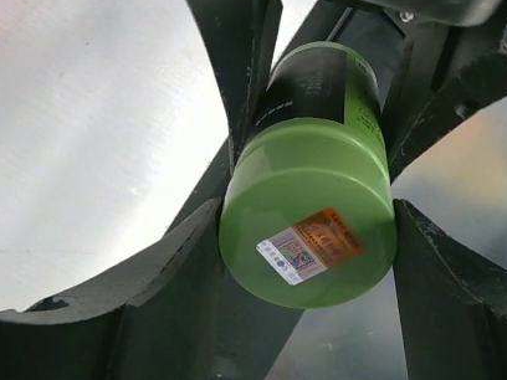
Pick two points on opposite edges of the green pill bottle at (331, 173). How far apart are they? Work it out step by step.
Physical size: about 4.6 cm
Endpoints: (229, 186), (387, 166)
Size in pixels = sqrt((387 - 229)^2 + (186 - 166)^2) = 159 px
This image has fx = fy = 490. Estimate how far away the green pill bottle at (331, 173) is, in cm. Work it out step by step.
Depth = focal length * physical size / size in pixels = 490 * 4.6 / 159 = 14.2 cm
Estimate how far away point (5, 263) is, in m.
0.350
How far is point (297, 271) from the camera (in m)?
0.140
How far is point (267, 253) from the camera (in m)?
0.137
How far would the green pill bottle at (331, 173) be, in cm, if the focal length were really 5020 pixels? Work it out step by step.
Depth = focal length * physical size / size in pixels = 5020 * 4.6 / 159 = 145.2 cm
